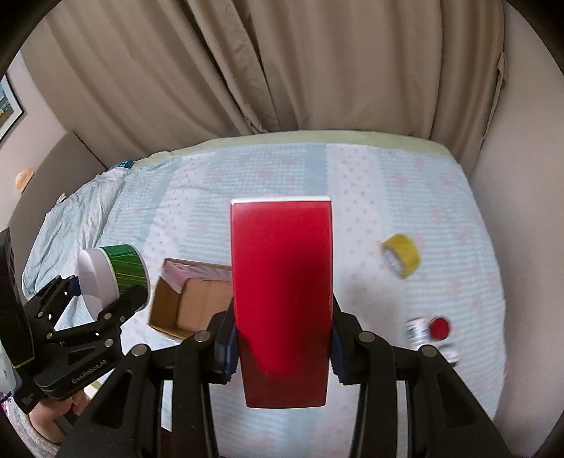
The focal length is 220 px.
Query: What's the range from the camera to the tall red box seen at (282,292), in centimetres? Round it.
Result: 9 cm
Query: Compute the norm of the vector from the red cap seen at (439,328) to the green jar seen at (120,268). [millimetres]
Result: 532 mm
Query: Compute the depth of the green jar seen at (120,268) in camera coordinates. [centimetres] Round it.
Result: 16 cm
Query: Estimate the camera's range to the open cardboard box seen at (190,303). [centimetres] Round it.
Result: 51 cm
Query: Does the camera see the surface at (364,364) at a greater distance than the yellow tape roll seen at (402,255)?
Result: No
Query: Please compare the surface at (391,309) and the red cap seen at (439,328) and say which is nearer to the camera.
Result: The red cap seen at (439,328)
